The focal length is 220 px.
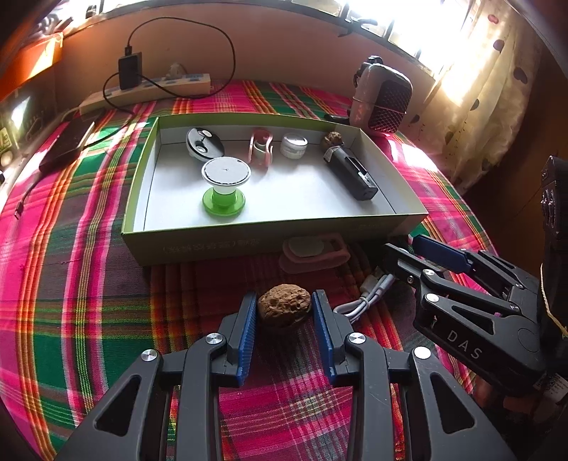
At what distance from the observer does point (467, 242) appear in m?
0.23

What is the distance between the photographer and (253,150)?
0.20 meters

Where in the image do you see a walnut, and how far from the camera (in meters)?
(284, 307), 0.104 meters

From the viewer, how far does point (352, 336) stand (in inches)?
3.08

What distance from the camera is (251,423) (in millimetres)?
86

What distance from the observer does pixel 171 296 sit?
0.12 meters

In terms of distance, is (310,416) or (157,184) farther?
(157,184)

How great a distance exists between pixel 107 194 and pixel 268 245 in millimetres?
154

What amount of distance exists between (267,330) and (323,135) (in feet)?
0.74

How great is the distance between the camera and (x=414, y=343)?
0.441 ft

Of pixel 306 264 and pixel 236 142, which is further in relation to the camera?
pixel 236 142

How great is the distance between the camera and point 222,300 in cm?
12.4

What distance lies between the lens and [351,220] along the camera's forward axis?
0.14 metres

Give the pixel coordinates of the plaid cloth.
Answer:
(89, 284)

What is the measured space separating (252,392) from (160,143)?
0.23 metres

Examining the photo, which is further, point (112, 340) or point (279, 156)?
point (279, 156)

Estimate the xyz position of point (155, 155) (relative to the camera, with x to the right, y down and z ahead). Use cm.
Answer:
(-12.0, -8.0, 16.8)

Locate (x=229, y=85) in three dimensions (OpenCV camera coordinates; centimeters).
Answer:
(-11.0, -31.4, 35.0)

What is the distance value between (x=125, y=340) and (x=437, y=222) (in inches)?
13.23
